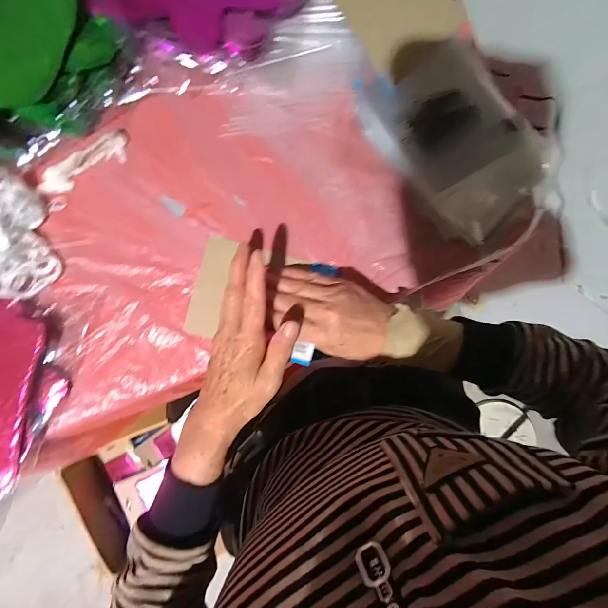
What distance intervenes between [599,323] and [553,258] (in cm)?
15.5

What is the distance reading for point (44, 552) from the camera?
1.121 metres

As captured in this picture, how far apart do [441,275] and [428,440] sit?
0.661 ft

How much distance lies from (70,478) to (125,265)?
25.94 inches

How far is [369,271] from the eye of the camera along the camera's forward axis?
37.0cm

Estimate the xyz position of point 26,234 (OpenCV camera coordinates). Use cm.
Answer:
(-29.5, -7.4, 33.7)

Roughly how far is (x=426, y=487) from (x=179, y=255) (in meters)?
0.319

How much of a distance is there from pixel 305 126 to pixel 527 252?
55.6cm

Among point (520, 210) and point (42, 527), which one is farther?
point (42, 527)

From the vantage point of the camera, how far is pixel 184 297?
1.187 ft

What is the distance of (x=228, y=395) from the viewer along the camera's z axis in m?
0.300

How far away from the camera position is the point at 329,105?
1.162 ft

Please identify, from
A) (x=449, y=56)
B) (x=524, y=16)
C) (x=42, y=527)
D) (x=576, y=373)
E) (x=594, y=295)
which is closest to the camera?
(x=576, y=373)

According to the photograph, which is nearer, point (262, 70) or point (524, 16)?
point (262, 70)

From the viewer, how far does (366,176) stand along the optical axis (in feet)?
1.186

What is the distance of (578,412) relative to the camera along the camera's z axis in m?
0.298

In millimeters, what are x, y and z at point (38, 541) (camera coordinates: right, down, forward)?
(-922, 825, 1104)

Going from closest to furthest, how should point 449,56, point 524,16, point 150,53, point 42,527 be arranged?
point 150,53 → point 449,56 → point 524,16 → point 42,527

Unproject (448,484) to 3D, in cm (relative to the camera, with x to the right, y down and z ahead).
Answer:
(9.1, 11.3, 20.0)

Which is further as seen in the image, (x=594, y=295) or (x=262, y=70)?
(x=594, y=295)

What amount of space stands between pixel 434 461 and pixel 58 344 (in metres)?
0.386

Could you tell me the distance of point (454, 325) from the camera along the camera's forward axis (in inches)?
12.81

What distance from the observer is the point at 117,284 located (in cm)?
35.4
